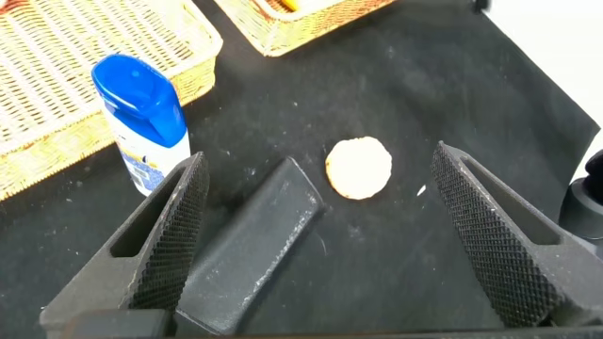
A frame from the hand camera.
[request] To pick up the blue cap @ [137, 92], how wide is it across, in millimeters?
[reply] That'd be about 35 mm.
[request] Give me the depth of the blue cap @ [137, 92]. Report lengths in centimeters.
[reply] That's 16.9 cm.
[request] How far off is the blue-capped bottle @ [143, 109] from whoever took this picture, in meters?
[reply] That's 0.169 m.
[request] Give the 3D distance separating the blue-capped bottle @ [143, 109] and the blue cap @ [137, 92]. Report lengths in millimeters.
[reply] Roughly 10 mm in a straight line.
